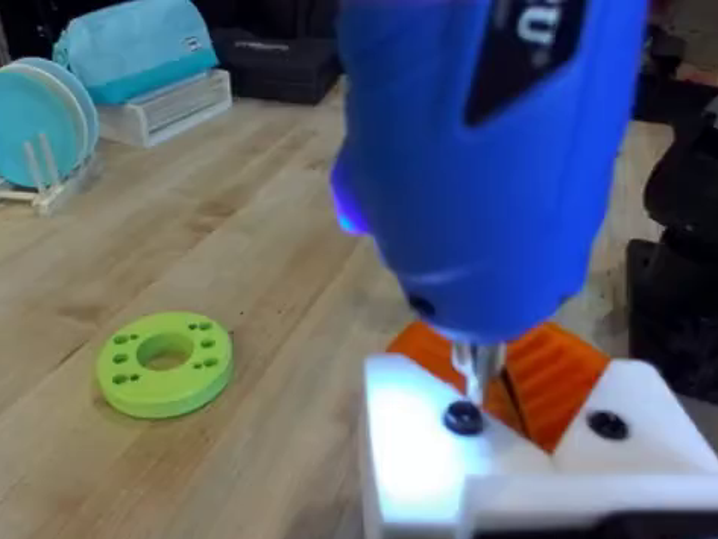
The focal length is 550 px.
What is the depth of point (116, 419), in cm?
35.8
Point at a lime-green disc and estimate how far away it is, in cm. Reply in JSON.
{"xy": [164, 365], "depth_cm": 39.4}
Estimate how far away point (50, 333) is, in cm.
42.1
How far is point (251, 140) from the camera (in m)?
0.737
